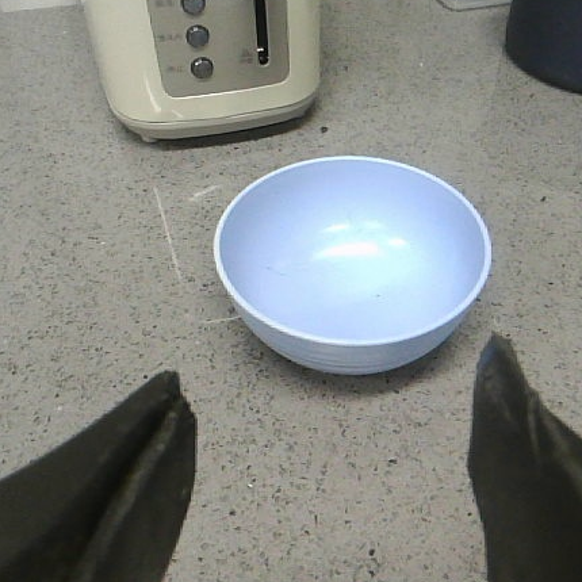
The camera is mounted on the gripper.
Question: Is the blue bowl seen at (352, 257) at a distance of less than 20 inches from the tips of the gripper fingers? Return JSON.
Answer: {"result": true}

